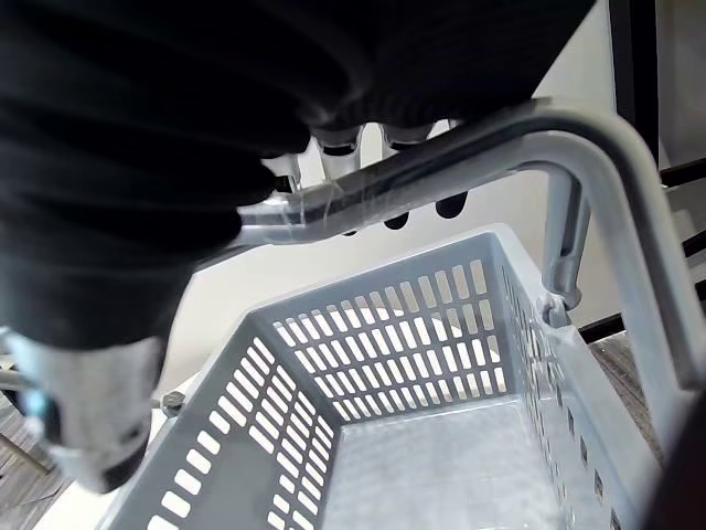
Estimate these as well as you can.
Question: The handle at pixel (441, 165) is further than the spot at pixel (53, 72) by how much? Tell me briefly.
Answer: Close to 0.034 m.

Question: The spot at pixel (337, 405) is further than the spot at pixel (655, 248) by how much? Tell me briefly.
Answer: Close to 0.328 m.

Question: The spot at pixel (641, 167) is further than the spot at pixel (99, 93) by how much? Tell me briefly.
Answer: Close to 0.027 m.

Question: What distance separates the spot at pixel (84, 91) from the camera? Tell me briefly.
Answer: The depth is 0.046 m.

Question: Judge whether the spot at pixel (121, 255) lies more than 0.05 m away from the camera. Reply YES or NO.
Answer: YES.

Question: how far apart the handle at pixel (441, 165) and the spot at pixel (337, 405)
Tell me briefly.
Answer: My estimate is 0.374 m.

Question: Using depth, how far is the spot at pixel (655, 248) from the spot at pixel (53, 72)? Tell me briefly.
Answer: 0.116 m or so.

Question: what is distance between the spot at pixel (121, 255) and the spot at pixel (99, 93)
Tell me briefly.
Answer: It comes to 0.028 m.

